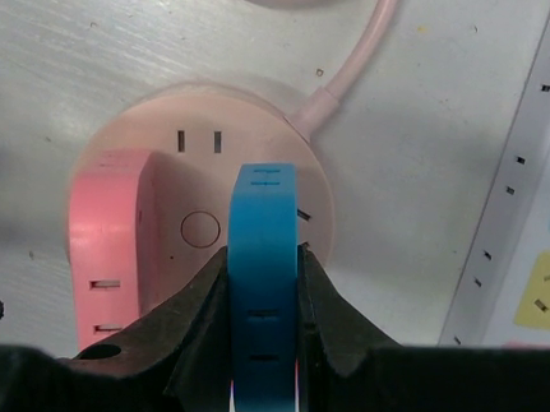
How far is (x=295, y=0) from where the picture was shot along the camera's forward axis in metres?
0.189

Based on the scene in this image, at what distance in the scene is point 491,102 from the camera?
0.206 meters

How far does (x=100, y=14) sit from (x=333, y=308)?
0.489ft

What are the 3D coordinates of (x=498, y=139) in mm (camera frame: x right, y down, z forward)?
(95, -28, 211)

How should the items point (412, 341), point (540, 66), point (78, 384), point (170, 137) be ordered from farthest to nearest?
1. point (412, 341)
2. point (540, 66)
3. point (170, 137)
4. point (78, 384)

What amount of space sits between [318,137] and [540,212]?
0.091 meters

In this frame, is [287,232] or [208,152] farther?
[208,152]

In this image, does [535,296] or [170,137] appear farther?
[535,296]

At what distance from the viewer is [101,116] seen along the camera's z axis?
19.8 centimetres

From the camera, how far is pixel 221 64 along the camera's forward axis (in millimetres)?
195

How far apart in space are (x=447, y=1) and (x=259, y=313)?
0.148 m

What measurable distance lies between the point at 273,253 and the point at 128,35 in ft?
0.389

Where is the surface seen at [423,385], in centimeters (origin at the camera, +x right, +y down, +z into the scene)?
(1.0, 1.2, 3.3)

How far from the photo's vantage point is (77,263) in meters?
0.125

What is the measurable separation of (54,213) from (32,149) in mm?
27

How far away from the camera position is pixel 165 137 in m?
0.174

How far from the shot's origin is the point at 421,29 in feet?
0.641

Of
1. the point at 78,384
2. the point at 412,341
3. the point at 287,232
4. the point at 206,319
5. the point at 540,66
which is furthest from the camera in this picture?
the point at 412,341

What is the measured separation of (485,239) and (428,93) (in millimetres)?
67

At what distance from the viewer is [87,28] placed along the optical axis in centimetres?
18.8

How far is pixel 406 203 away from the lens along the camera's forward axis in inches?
8.55

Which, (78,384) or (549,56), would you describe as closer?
(78,384)

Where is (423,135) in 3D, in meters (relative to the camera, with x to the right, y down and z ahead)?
(0.062, -0.029, 0.209)
